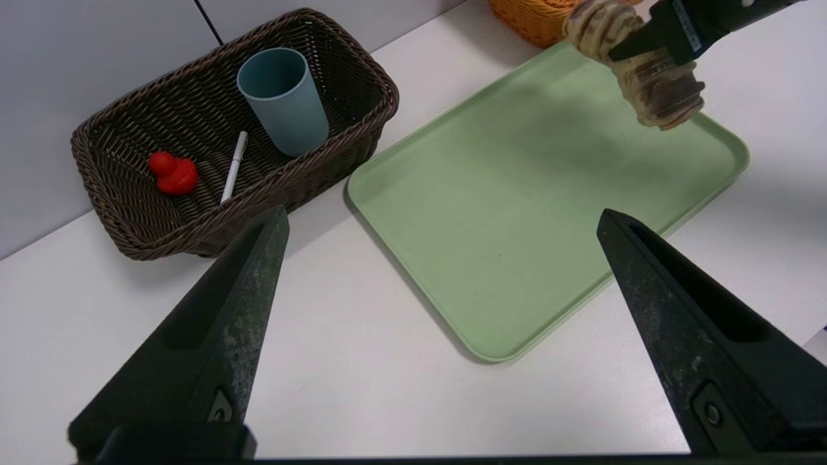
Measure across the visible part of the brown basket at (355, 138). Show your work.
Physical size ≈ 30.2 cm
Edge pixels: (99, 219), (370, 55)
Size in the image = √((370 - 99)² + (219 - 55)²) = 317 px
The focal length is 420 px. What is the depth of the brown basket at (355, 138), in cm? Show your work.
Distance from the camera = focal length · physical size / size in the image = 420 · 30.2 / 317 = 40.0 cm
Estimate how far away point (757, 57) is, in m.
0.512
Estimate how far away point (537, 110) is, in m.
0.508
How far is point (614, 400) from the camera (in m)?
0.357
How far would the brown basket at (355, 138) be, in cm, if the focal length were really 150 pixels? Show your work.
Distance from the camera = focal length · physical size / size in the image = 150 · 30.2 / 317 = 14.3 cm
